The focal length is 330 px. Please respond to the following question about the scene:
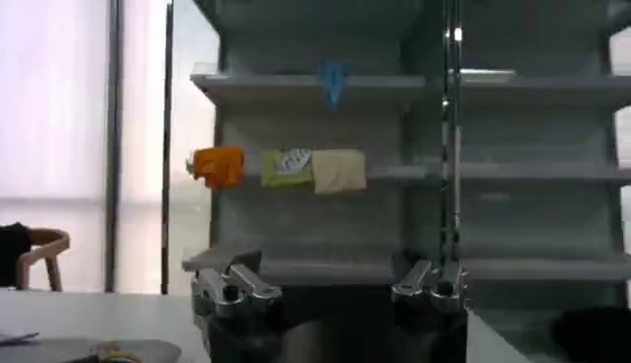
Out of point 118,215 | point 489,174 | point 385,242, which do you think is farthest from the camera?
point 118,215

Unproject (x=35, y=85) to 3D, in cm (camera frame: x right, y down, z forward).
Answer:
(-163.4, -58.8, 185.8)

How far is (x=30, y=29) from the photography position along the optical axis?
1.867 meters

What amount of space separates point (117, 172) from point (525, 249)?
1964 millimetres

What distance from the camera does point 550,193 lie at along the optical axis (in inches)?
46.66

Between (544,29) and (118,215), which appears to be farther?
(118,215)

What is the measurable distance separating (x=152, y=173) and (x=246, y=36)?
94.2 cm

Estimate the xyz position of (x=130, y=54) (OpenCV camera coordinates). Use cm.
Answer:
(-104.8, -73.8, 179.7)

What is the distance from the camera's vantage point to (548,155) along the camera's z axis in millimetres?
1162

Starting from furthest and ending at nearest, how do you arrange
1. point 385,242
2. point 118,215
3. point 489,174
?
point 118,215 > point 385,242 > point 489,174

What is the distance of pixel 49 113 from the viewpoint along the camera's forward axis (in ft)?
6.068

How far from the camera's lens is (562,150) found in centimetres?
117.6

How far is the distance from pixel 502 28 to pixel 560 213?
69.5 cm

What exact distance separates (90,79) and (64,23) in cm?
35.5

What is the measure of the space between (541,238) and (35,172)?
2.482 meters

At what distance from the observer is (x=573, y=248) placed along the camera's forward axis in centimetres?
117.3

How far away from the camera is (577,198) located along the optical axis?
118.7 centimetres

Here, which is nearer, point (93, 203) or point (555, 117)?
point (555, 117)

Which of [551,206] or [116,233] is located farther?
[116,233]

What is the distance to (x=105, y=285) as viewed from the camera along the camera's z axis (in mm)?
1723

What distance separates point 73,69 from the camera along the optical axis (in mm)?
1869

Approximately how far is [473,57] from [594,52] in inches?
17.24

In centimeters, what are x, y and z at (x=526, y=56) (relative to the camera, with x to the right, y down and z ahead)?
(72.4, -45.6, 112.7)
